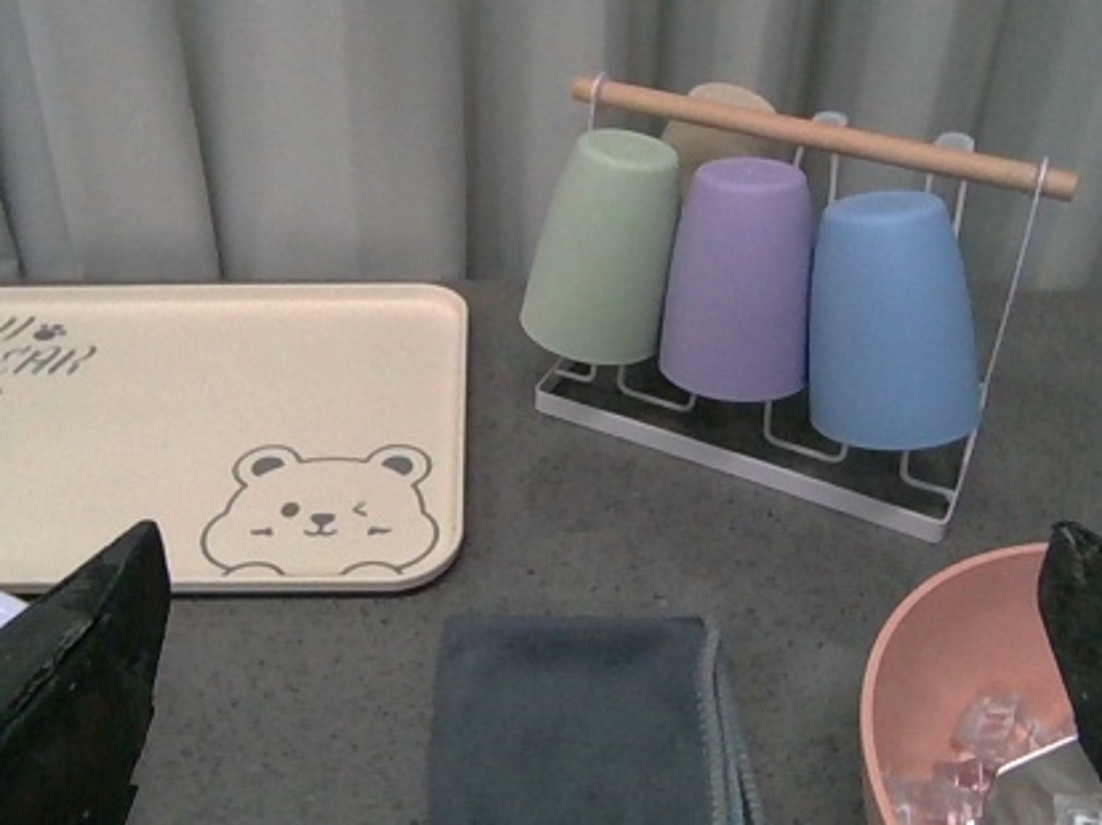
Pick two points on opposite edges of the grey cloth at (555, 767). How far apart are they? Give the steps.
Real size ≈ 12.2 cm
Opposite edges: (429, 766), (749, 770)
Size in the image = √((749 − 429)² + (770 − 766)²) = 320 px
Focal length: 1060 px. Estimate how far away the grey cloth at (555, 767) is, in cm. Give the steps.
Distance from the camera = focal length × real size / size in the image = 1060 × 12.2 / 320 = 40.4 cm
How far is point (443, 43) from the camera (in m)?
0.681
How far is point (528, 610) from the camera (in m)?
0.483
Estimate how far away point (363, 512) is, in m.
0.537
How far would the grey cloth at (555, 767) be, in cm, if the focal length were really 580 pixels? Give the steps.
Distance from the camera = focal length × real size / size in the image = 580 × 12.2 / 320 = 22.1 cm
